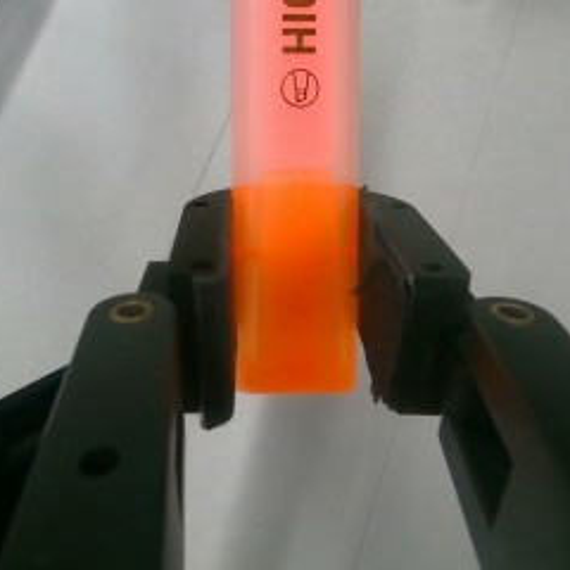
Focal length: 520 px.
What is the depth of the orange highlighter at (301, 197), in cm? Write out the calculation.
Physical span ≈ 2.1 cm
Opposite edges: (233, 197), (357, 197)
Apparent span = 357 - 233 = 124 px
Depth = focal length · physical span / apparent span = 520 · 2.1 / 124 = 8.8 cm
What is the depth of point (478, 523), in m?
0.069
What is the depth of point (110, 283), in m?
0.178
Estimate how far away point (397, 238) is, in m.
0.080
